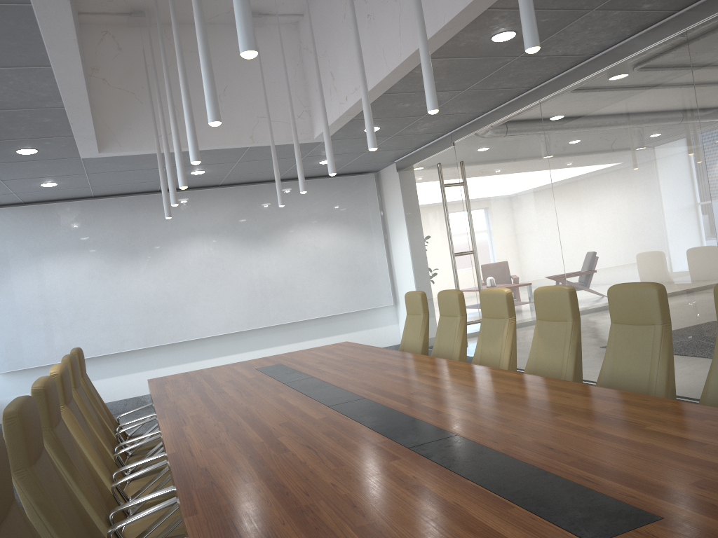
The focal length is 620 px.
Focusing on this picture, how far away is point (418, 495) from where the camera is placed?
227cm

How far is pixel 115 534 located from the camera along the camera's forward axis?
10.7 ft

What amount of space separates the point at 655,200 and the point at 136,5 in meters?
5.81

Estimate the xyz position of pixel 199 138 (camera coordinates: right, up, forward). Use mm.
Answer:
(-1937, 1588, 7552)

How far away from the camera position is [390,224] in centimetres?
1158

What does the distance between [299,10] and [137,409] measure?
16.5 feet

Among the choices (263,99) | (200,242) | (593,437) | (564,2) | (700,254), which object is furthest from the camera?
(200,242)

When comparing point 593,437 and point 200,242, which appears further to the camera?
point 200,242

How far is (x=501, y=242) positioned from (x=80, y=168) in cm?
549

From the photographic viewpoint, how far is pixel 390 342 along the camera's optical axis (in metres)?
11.8

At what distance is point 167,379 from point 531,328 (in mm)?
4438

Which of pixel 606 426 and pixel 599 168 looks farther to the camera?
pixel 599 168

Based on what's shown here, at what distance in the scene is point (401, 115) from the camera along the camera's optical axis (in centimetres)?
755

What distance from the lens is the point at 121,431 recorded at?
5.27 m

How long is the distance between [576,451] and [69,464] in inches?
99.6

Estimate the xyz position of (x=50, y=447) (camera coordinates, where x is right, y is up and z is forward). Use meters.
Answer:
(-1.60, -0.93, 3.24)

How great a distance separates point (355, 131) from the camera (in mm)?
8024

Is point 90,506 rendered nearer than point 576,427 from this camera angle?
No

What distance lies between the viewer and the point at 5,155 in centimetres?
669

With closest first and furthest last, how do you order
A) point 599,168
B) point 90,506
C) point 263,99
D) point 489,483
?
point 489,483 → point 90,506 → point 599,168 → point 263,99

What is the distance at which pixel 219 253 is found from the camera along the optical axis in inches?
414

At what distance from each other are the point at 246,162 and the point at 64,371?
17.6ft

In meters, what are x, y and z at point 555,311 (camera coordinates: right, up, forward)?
(1.45, -0.31, 4.60)
